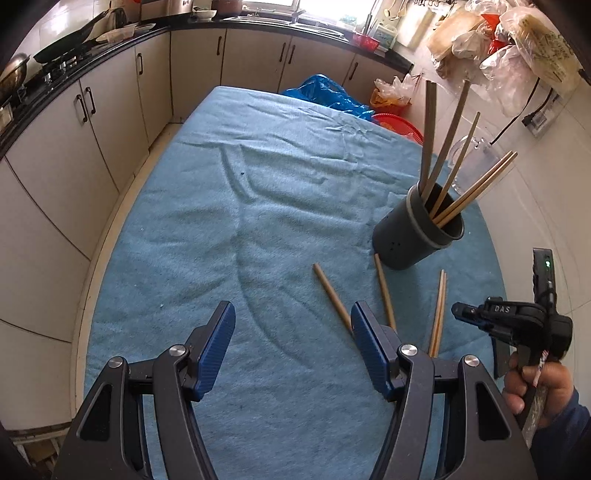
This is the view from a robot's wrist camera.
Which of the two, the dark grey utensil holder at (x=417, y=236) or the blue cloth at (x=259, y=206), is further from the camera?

the blue cloth

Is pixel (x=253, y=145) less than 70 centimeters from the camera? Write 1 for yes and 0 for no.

1

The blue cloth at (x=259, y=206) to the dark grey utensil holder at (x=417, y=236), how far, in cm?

about 18.7 centimeters

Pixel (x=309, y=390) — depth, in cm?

about 18.9 centimeters

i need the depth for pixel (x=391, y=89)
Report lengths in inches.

about 35.1 inches

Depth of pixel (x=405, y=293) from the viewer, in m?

about 0.270 meters

